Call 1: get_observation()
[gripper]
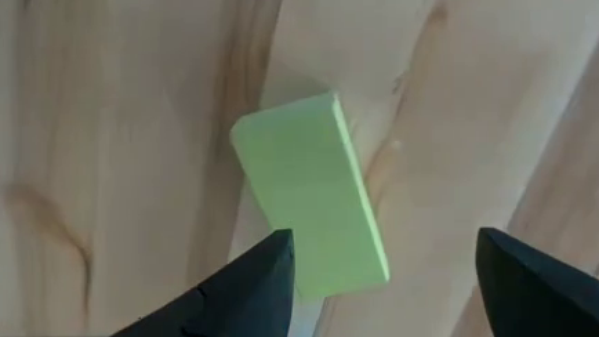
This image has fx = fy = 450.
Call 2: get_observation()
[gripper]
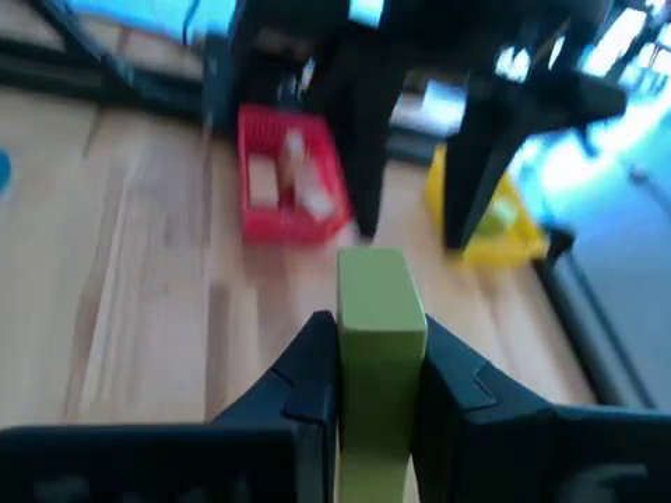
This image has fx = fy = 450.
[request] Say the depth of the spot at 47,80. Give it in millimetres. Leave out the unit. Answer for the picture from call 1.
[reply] 130
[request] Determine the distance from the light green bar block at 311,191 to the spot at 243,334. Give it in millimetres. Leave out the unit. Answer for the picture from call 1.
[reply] 58
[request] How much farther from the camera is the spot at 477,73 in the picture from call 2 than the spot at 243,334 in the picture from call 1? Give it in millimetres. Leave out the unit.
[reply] 140
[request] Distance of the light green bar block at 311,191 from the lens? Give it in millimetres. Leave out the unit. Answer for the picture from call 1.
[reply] 124
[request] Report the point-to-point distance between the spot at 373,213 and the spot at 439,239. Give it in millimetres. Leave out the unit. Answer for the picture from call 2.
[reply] 383
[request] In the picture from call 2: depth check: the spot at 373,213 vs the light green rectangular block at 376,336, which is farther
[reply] spot at 373,213
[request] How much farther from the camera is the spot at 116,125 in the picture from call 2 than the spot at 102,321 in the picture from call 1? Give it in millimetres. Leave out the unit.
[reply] 327
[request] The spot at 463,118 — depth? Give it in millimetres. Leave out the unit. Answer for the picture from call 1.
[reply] 127
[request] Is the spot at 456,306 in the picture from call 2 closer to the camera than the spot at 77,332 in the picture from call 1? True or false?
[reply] false
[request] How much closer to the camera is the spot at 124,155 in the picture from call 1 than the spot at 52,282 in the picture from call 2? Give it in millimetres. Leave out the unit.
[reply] 226
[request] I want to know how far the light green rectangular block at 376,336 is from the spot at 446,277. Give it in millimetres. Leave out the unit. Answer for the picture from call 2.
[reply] 472
